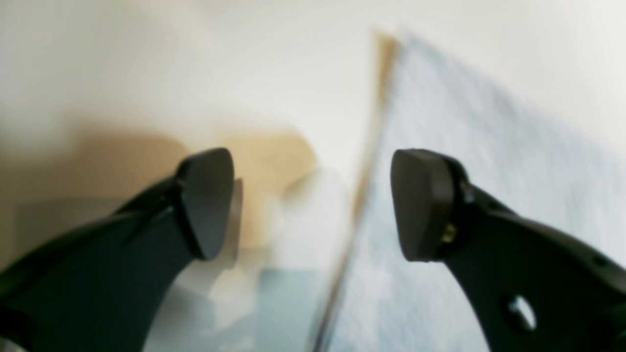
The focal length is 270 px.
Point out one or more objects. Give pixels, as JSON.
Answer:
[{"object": "T-shirt", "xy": [489, 185]}]

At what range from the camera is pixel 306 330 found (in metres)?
0.142

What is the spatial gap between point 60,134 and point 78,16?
69mm

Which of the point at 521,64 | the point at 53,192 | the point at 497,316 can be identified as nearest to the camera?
the point at 497,316

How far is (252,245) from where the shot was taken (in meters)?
0.143

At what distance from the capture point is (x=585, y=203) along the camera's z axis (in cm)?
17.5

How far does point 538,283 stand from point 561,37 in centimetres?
22.5

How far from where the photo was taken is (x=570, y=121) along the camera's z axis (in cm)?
18.3

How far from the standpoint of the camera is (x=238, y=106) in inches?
6.01

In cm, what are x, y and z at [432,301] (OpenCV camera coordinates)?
(6.5, 7.1, 15.2)

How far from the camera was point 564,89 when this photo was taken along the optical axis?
0.607 feet

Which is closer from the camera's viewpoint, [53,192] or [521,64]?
[53,192]

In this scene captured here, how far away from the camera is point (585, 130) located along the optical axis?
0.602 feet

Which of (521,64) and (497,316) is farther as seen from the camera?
(521,64)

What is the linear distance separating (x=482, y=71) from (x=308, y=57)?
118mm

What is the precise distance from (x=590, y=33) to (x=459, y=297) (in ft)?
0.717

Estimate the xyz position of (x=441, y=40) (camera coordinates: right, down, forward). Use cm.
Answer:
(8.2, -9.2, 17.7)

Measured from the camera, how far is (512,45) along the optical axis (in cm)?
18.3
